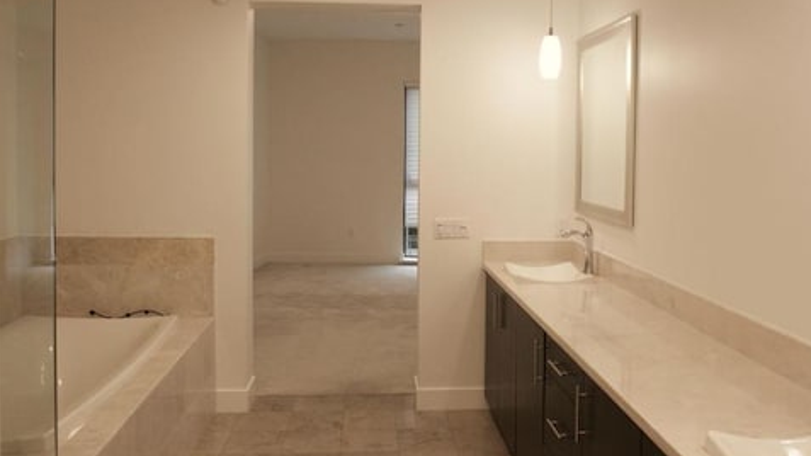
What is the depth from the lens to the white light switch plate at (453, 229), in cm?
392.0
